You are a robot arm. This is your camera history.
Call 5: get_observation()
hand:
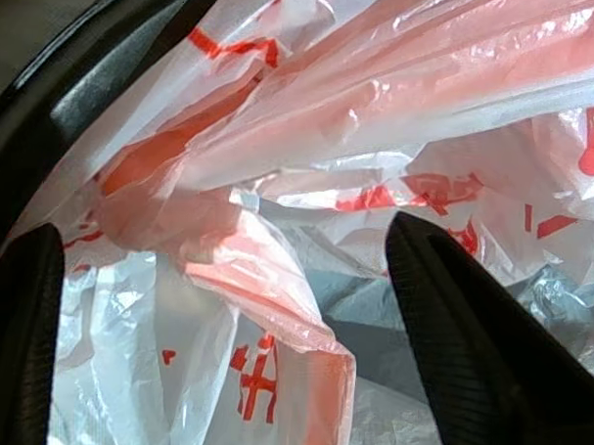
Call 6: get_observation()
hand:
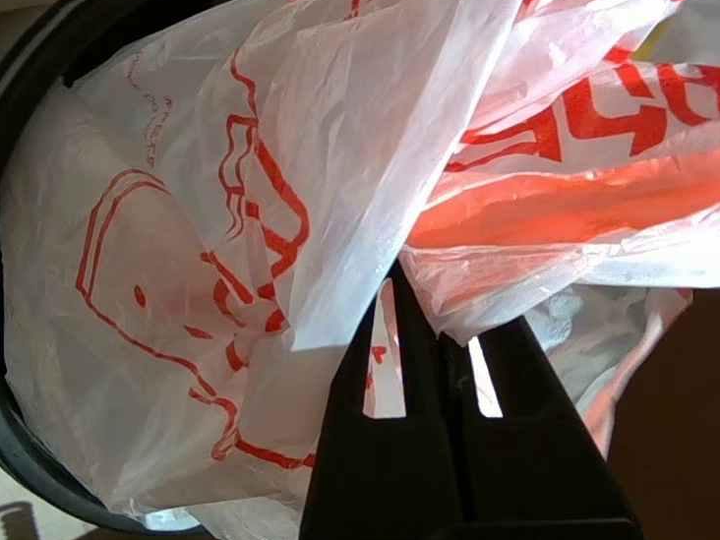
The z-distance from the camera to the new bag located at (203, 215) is 5.3 in.
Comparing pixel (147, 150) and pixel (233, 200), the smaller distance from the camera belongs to pixel (233, 200).
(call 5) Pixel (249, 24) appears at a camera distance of 4.8 in.
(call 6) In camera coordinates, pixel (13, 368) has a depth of 7.8 in.
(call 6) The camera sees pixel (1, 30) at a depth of 13.9 in.
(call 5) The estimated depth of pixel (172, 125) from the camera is 4.8 in.
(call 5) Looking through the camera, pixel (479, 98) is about 5.5 in away.
